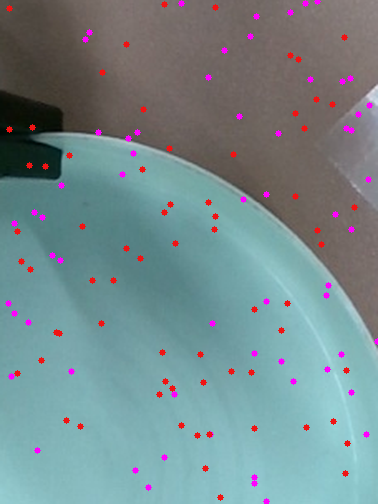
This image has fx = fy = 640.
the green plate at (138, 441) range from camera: 0.173 m
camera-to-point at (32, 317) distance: 0.174 m
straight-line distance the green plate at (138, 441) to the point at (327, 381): 0.052 m
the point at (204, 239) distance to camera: 0.161 m
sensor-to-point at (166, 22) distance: 0.159 m
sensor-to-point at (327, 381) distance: 0.157 m
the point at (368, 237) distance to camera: 0.153 m
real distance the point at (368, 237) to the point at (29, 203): 0.085 m
